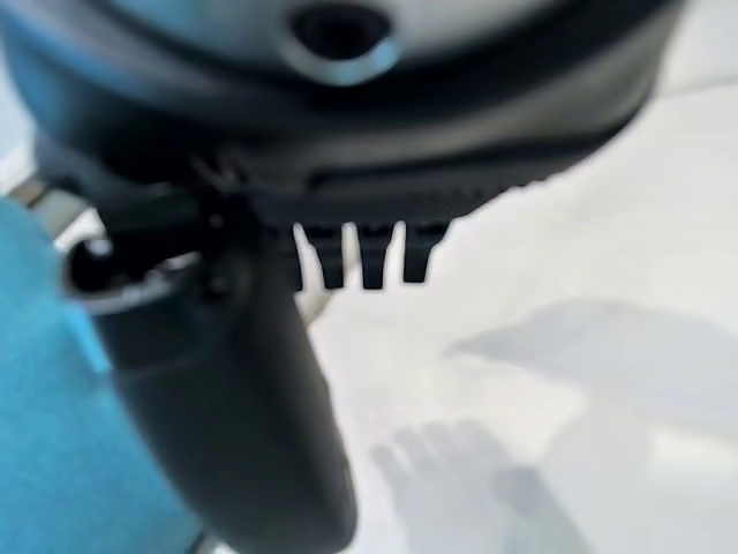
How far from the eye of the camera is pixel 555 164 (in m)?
0.06

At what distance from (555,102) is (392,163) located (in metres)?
0.03

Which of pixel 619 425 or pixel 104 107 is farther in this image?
pixel 619 425

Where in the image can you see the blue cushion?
(69, 404)

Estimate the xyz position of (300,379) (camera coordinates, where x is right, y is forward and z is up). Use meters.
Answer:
(-0.017, 0.087, -0.022)

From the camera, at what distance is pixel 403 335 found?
333 millimetres

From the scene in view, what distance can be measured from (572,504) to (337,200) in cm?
20.8

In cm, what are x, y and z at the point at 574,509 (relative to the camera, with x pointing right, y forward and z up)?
(10.8, 18.1, -11.5)

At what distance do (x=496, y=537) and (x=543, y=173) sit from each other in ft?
0.69

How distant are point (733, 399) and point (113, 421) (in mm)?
429

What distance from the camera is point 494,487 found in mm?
210

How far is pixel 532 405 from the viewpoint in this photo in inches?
8.82

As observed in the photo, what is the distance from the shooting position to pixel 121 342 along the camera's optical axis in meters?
0.06

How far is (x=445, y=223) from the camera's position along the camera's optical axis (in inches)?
4.29

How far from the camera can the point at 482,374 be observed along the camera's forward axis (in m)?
0.26

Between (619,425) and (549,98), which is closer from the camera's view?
(549,98)

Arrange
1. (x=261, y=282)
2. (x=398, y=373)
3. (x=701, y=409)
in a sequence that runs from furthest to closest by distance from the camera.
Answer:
(x=398, y=373) → (x=701, y=409) → (x=261, y=282)

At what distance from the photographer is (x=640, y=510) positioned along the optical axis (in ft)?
0.54
